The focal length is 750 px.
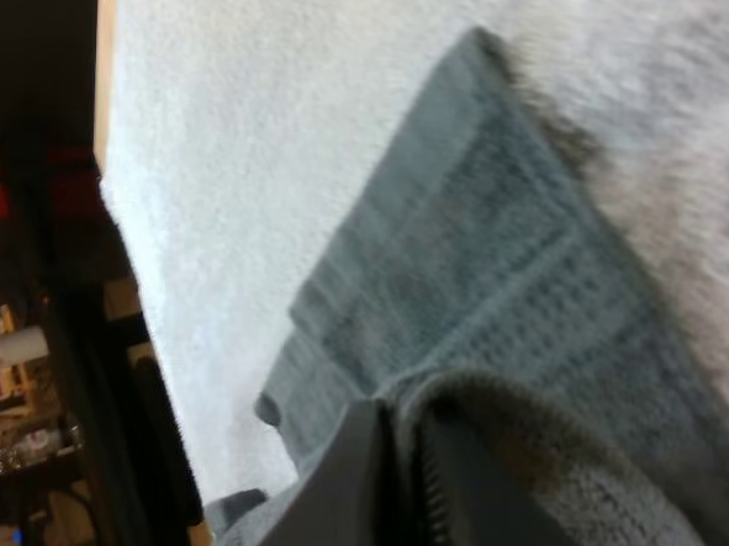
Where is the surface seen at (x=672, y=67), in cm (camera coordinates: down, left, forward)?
(-3.8, -5.7, 13.9)

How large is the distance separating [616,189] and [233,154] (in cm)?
24.6

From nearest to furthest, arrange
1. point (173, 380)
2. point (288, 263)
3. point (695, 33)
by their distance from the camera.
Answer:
point (695, 33)
point (288, 263)
point (173, 380)

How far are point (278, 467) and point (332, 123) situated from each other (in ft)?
0.797

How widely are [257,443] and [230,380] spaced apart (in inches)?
1.86

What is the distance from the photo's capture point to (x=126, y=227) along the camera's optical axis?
2.257 feet

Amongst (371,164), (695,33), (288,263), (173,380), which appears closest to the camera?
(695,33)

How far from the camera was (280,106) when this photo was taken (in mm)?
304

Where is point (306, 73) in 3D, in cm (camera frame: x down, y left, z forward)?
(-7.3, 2.1, 27.6)

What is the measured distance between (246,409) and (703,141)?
37.7 centimetres

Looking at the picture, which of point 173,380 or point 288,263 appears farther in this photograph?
point 173,380

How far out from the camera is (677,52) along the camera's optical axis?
0.137 metres

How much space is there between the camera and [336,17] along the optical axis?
0.246 m

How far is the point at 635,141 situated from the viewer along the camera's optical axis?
15.1 centimetres

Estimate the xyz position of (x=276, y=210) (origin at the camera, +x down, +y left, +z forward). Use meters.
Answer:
(-0.028, 0.039, 0.338)

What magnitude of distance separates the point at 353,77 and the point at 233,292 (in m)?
0.214

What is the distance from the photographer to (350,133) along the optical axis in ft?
0.843

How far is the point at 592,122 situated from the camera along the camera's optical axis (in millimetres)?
159

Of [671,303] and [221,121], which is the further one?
[221,121]

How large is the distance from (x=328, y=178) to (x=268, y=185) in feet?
0.214

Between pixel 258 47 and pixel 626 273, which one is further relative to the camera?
pixel 258 47

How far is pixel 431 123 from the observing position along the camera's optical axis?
0.209 m

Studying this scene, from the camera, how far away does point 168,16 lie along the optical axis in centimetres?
40.6
